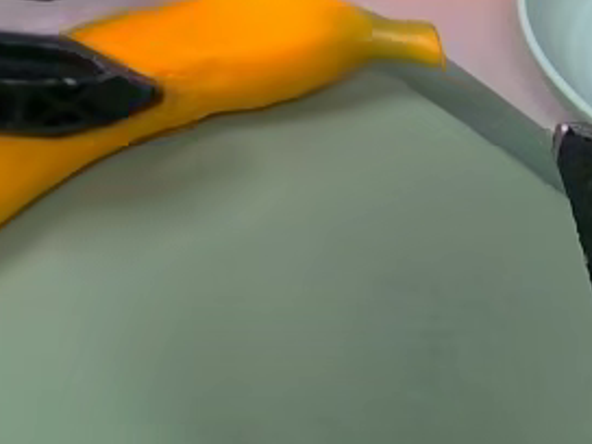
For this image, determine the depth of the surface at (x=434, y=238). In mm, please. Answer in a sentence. The distance between the lens and the surface at (x=434, y=238) is 229 mm.
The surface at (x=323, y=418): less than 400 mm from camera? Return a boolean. true
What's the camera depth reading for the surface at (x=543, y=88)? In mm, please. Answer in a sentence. The image puts the surface at (x=543, y=88) at a depth of 270 mm.
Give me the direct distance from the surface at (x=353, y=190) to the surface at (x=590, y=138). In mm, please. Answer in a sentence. From the surface at (x=353, y=190) to the surface at (x=590, y=138) it is 144 mm.
